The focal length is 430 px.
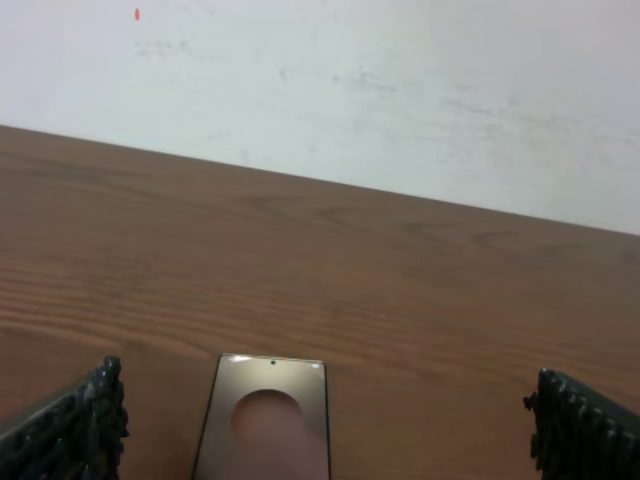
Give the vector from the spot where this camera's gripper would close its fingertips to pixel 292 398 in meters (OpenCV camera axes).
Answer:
(-0.022, 0.071, 0.194)

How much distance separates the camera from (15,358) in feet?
0.951

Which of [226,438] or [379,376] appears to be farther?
[379,376]

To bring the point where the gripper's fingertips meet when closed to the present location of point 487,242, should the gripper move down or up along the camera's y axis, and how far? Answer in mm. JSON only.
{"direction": "up", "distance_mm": 31}

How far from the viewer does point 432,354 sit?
0.363m

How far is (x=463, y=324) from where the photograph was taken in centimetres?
40.3

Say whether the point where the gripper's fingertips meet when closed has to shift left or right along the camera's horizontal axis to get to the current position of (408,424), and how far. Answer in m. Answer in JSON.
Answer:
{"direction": "right", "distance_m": 0.058}

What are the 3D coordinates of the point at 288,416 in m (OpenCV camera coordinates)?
(-0.020, 0.116, 0.285)

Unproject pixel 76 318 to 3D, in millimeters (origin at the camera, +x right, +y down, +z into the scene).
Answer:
(-180, 58, 328)

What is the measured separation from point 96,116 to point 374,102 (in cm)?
36.3

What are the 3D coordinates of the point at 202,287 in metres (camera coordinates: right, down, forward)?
(-0.102, 0.041, 0.382)

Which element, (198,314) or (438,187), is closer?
(198,314)

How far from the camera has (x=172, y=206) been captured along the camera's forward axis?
1.607 ft

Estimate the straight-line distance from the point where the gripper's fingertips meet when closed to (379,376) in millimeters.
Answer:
250

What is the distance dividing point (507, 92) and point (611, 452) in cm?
58.9

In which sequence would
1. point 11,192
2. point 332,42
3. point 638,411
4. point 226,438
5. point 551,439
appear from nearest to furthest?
point 551,439
point 226,438
point 638,411
point 11,192
point 332,42

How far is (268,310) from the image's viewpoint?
374mm

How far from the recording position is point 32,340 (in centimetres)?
30.3

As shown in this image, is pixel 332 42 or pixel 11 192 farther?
pixel 332 42

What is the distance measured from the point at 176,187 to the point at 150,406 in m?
0.309

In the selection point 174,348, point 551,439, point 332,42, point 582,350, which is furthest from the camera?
point 332,42

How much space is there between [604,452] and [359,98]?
54.5 centimetres

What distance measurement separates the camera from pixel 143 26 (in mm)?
523

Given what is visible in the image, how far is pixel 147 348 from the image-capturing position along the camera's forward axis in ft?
1.033

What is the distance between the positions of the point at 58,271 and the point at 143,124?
11.02 inches

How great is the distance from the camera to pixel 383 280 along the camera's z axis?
0.443 meters

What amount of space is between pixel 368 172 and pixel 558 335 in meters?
0.328
